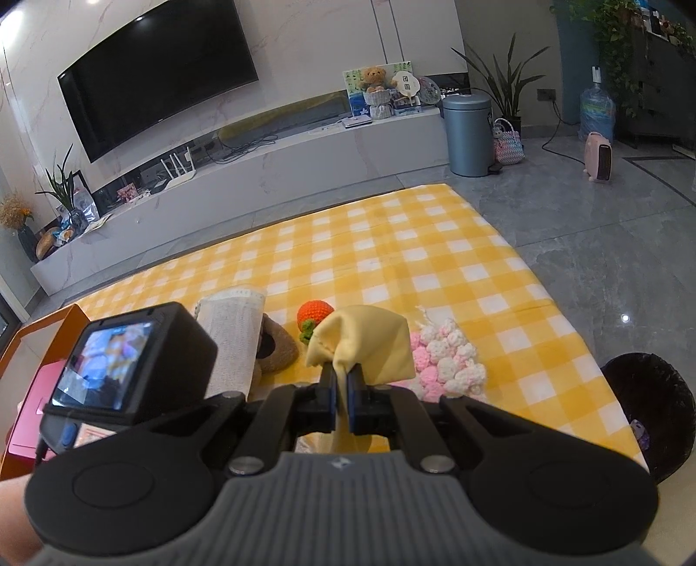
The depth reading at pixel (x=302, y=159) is 1.55 metres.
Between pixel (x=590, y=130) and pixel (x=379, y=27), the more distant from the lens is pixel (x=590, y=130).
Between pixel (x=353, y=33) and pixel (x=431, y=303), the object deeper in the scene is pixel (x=353, y=33).
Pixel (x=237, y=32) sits 1.18 metres from the camera.
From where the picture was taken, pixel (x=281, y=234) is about 0.54 metres away.
